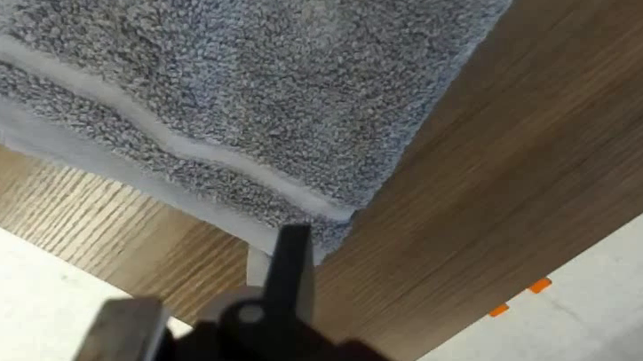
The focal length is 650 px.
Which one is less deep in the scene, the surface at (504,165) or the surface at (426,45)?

The surface at (426,45).

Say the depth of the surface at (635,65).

26.4 centimetres.

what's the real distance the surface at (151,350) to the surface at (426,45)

16.8 centimetres.

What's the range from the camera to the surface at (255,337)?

10.9 centimetres.

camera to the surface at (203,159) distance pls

26.9 centimetres.

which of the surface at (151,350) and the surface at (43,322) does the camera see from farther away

The surface at (43,322).

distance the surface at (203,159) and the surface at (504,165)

13.5 centimetres.

